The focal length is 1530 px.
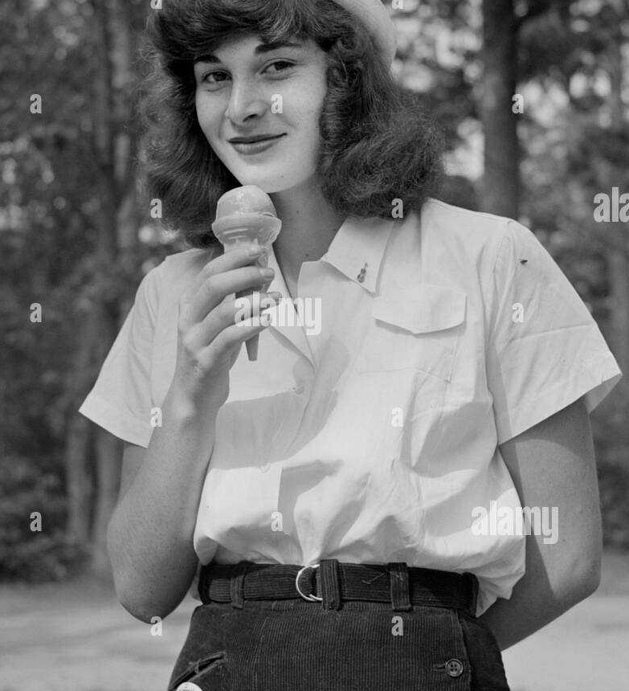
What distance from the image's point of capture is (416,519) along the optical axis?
6.31ft

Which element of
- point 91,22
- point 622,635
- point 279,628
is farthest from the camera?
point 91,22

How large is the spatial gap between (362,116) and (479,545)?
64 cm

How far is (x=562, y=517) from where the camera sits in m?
2.09

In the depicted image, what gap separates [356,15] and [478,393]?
0.58 m

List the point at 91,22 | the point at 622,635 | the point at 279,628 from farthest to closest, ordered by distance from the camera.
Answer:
the point at 91,22, the point at 622,635, the point at 279,628

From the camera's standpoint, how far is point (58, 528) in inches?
777

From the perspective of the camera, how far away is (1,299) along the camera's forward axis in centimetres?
2164

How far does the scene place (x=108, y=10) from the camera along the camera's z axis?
61.2 ft

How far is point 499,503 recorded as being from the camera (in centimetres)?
201

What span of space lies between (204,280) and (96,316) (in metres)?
16.3

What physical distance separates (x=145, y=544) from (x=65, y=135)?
1798 centimetres

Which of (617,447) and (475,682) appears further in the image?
(617,447)

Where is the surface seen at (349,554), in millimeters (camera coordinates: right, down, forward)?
(44, 269, 1973)

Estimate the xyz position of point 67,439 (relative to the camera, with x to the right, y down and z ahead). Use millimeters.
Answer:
(-3560, 1347, 21963)

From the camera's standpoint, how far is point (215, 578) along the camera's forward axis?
2065mm

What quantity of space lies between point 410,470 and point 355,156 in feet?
1.48

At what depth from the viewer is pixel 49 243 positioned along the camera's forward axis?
21.3 meters

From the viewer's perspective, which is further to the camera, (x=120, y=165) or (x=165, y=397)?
(x=120, y=165)

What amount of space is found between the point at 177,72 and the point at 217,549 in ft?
2.39

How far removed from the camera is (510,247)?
6.80 feet

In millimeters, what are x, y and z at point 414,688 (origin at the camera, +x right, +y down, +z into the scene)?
(126, 434, 1942)

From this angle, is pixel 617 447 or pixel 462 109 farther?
pixel 617 447
